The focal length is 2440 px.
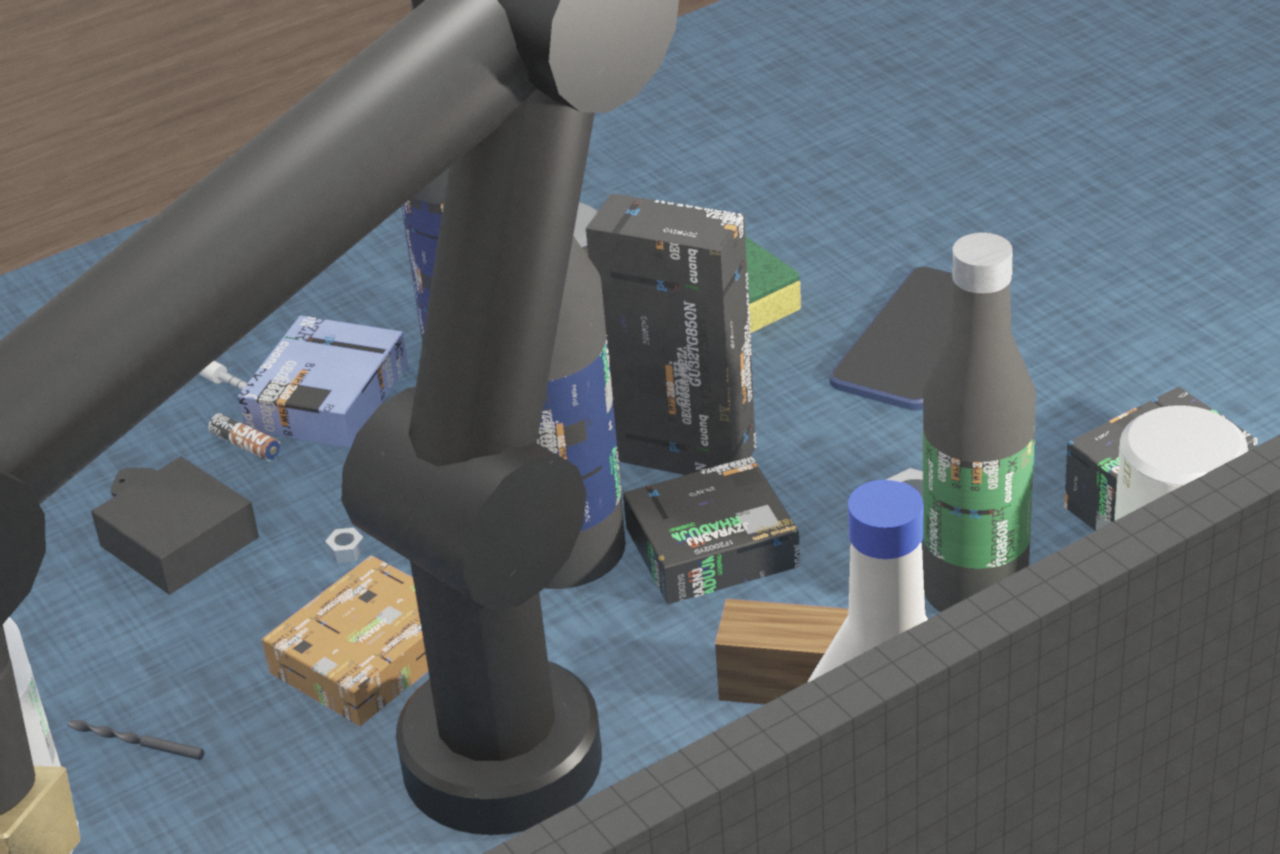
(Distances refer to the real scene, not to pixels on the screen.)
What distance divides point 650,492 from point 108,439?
47.5 cm

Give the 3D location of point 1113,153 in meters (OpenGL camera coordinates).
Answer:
(0.338, 0.195, -1.744)

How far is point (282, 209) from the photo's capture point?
1025mm

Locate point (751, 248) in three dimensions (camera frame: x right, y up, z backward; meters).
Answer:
(0.074, 0.119, -1.627)

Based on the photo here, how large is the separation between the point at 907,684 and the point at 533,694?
1.844 ft

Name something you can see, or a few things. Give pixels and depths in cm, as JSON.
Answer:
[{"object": "box", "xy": [323, 381], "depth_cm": 154.3}]

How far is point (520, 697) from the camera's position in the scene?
1.24 meters

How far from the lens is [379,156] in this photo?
1038 mm

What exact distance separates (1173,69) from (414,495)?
895 mm

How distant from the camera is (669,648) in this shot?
1369 mm

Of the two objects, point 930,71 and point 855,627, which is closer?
point 855,627

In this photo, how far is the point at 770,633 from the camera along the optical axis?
131.1cm

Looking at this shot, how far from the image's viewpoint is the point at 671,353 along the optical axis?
56.42 inches

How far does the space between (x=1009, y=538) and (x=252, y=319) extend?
486 mm

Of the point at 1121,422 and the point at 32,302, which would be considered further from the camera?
the point at 32,302

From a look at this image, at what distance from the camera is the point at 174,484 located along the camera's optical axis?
4.821 ft

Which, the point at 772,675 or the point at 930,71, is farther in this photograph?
the point at 930,71

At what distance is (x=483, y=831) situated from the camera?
1.26 m
